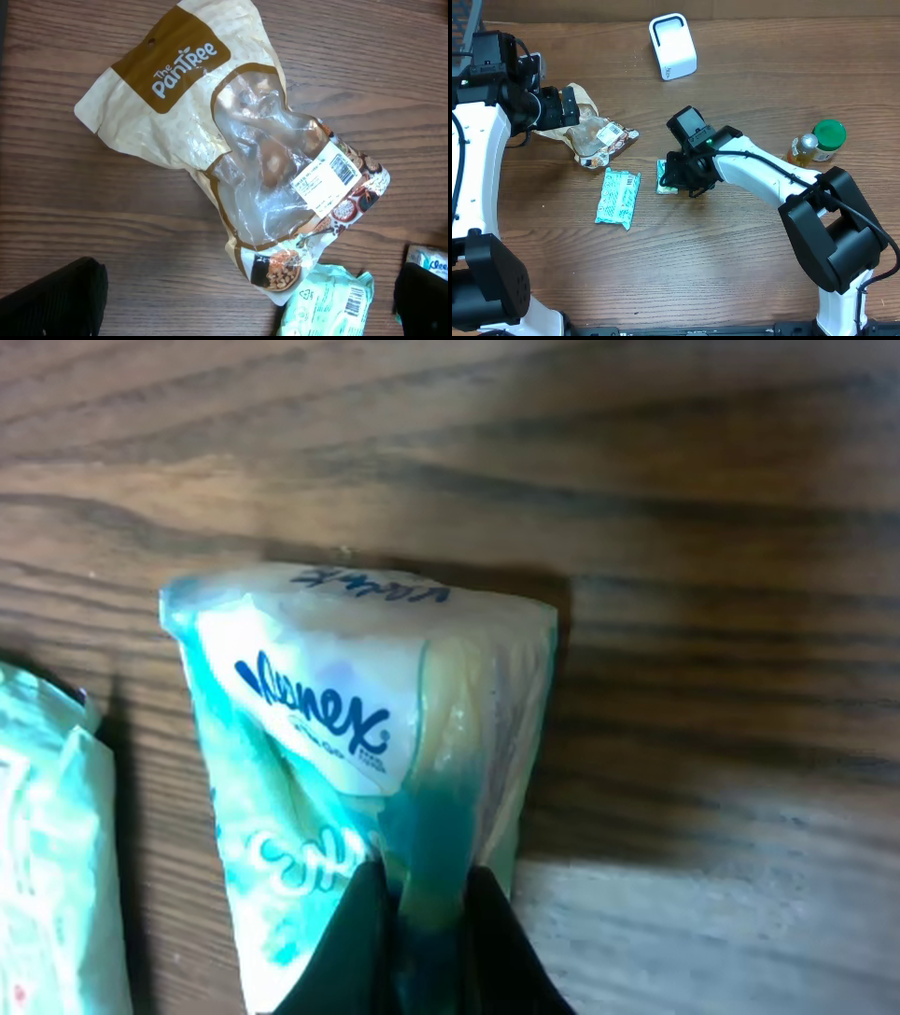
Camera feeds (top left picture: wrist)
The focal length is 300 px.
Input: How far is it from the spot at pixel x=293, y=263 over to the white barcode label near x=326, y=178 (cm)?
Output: 7.1 cm
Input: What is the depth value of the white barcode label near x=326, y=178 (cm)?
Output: 22.6 cm
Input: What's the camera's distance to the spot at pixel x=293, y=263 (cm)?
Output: 23.0 cm
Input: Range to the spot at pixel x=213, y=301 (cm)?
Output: 26.4 cm
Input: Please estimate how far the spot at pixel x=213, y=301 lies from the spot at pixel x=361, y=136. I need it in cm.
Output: 19.6 cm
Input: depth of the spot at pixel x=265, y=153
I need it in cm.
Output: 23.1 cm
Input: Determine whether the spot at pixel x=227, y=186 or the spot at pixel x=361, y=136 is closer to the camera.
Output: the spot at pixel x=227, y=186
